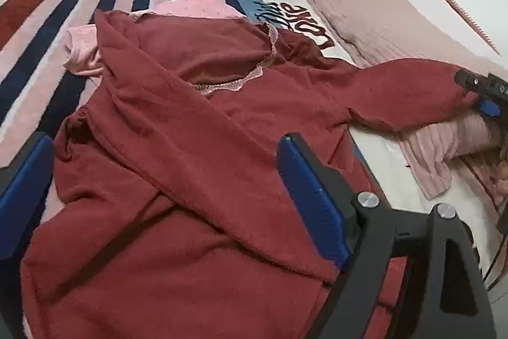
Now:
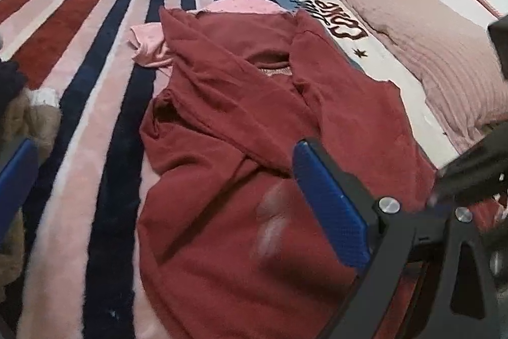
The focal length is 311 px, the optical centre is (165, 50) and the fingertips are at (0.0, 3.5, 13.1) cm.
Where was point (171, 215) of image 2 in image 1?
[61, 256]
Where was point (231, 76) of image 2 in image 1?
[155, 95]
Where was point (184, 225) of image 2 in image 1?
[75, 268]
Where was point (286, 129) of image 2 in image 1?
[215, 158]
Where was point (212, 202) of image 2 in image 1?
[109, 244]
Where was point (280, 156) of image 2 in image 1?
[198, 195]
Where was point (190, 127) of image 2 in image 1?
[104, 152]
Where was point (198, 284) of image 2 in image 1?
[86, 332]
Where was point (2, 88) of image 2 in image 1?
out of view
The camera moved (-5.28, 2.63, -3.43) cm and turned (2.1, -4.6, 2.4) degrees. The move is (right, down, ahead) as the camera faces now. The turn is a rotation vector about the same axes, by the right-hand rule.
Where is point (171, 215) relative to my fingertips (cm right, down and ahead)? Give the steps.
Same point in image 1: (61, 256)
Lens distortion: too large to triangulate
Depth: about 18.7 cm
Right of the camera: about 0.4 cm
Down from the camera: about 11.0 cm
Offset = (right, down, depth) - fingertips = (0.4, 11.0, 18.7) - (0.0, 3.5, 13.1) = (0.4, 7.5, 5.6) cm
Between the fingers? no
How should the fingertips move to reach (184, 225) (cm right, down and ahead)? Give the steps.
Same point in image 1: (75, 268)
Lens distortion: too large to triangulate
Depth: about 18.7 cm
Right of the camera: about 1.3 cm
Down from the camera: about 11.8 cm
Offset = (right, down, depth) - fingertips = (1.3, 11.8, 18.7) - (0.0, 3.5, 13.1) = (1.3, 8.3, 5.6) cm
Between the fingers? no
